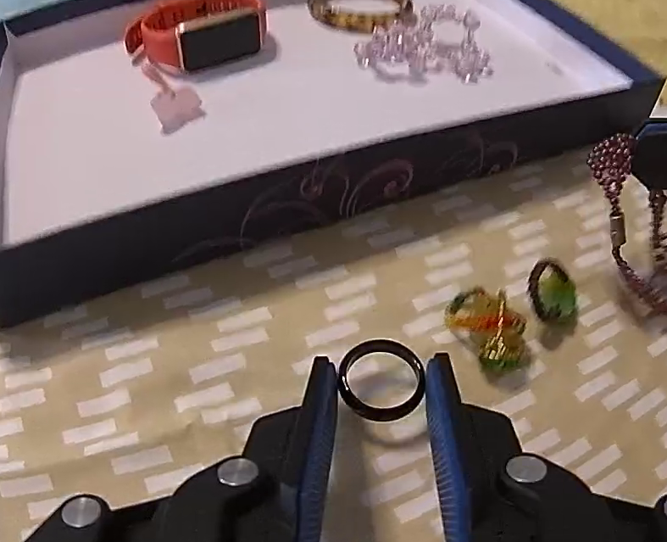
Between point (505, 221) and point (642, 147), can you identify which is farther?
point (505, 221)

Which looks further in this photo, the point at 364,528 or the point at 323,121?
the point at 323,121

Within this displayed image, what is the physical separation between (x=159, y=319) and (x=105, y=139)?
9.6cm

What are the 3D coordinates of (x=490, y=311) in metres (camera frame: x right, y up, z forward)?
(0.045, -0.012, 0.145)

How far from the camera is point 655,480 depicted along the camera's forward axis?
0.121 metres

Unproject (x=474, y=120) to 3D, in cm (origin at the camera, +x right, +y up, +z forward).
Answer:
(4.7, 5.1, 16.6)

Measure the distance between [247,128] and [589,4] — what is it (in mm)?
296

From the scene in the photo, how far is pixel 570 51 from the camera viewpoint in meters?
0.252

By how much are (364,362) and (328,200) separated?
5.4 centimetres

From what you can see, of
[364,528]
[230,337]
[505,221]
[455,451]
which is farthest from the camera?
[505,221]

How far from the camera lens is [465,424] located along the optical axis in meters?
0.094

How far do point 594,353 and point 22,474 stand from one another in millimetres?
172

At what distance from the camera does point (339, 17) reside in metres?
0.260

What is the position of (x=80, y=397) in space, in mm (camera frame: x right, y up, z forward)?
(-72, -36, 133)

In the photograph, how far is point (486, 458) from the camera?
85 mm

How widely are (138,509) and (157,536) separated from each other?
0.040 feet

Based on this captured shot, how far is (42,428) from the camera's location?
4.93 inches

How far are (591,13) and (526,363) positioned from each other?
0.303m

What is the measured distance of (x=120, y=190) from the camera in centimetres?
18.3

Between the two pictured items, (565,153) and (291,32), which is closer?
(565,153)

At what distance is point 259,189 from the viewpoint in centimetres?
15.0

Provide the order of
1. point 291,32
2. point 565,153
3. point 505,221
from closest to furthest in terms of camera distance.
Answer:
point 505,221 → point 565,153 → point 291,32

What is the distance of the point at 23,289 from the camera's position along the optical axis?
13.7cm
